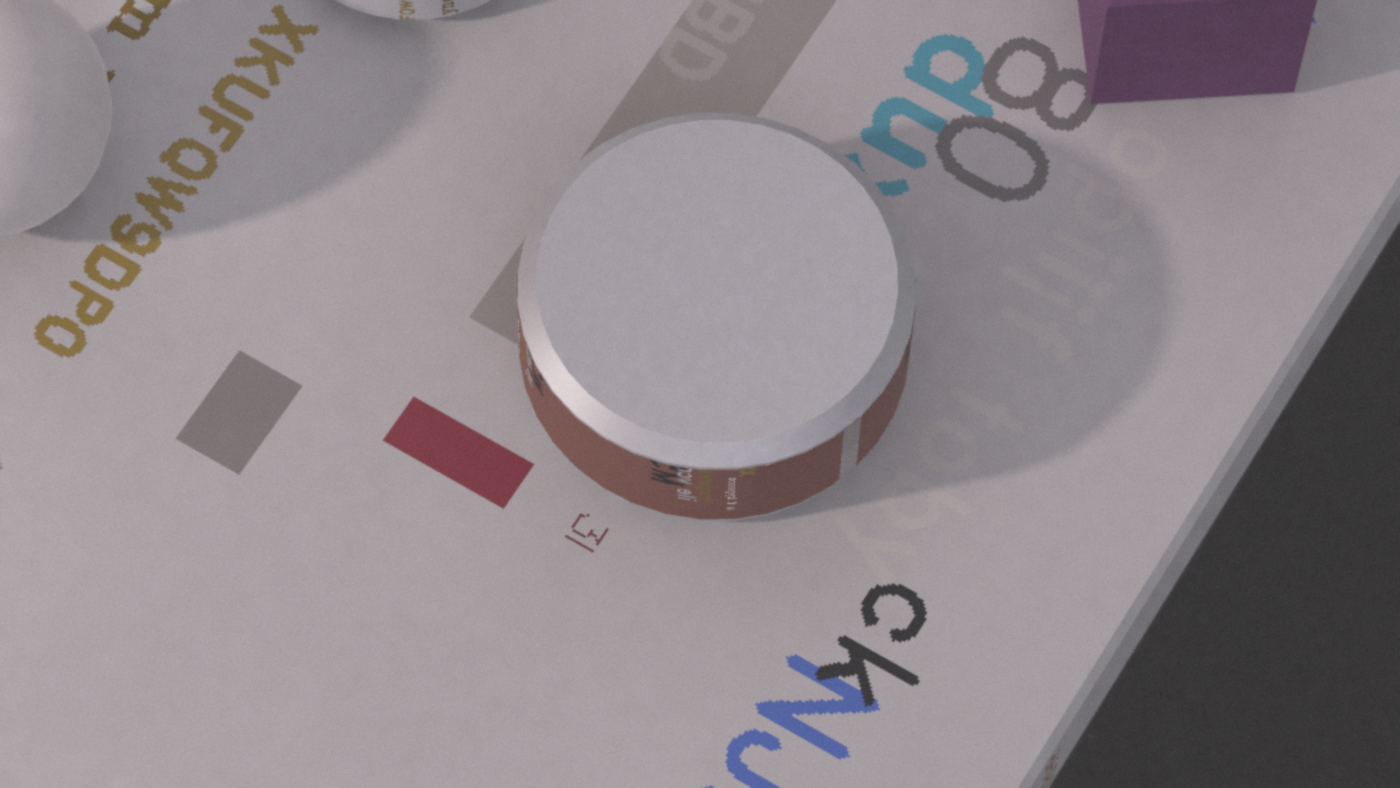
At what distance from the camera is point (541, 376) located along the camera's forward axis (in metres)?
1.083

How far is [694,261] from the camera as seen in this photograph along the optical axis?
108.9 cm

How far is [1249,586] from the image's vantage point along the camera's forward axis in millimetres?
1856

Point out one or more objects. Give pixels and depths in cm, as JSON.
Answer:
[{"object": "can", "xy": [715, 316], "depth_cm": 108.4}]

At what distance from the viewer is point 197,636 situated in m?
1.088

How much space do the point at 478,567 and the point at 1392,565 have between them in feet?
2.694

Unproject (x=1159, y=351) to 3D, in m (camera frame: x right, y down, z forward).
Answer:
(0.101, -0.009, 1.121)

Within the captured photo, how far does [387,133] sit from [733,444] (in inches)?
4.90

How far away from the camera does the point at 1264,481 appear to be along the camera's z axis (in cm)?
187.4

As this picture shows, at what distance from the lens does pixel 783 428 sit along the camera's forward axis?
107.3cm

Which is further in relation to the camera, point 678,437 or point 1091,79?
point 1091,79

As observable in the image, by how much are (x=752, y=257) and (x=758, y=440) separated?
4.3 cm

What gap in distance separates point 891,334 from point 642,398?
55mm

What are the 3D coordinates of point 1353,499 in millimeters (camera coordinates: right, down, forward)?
(239, 39, 1872)

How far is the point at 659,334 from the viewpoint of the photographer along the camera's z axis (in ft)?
3.548

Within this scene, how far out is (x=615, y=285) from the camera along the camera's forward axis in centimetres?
108.6

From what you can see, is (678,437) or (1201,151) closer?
(678,437)

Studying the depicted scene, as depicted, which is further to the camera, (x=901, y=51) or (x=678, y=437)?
(x=901, y=51)
